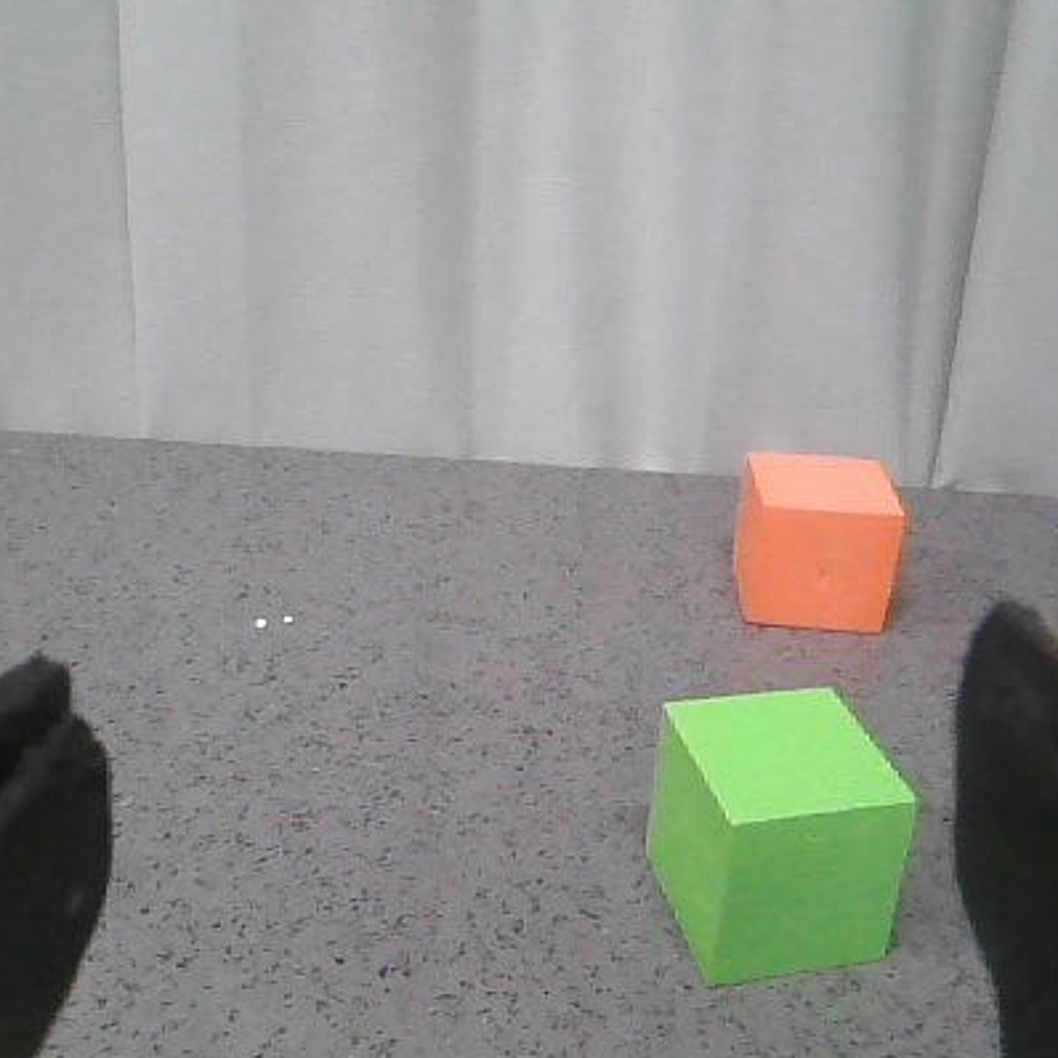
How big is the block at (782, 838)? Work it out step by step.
Real span: about 8.3 cm
Edge pixels: (769, 695), (795, 970)
Apparent span = sqrt((795 - 769)^2 + (970 - 695)^2) = 276 px
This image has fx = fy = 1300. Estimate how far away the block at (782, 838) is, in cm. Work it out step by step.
Distance = focal length * real span / apparent span = 1300 * 8.3 / 276 = 39.1 cm
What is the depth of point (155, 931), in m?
0.401
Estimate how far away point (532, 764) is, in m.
0.486
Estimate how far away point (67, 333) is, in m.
0.701
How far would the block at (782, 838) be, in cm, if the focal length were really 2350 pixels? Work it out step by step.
Distance = focal length * real span / apparent span = 2350 * 8.3 / 276 = 70.7 cm
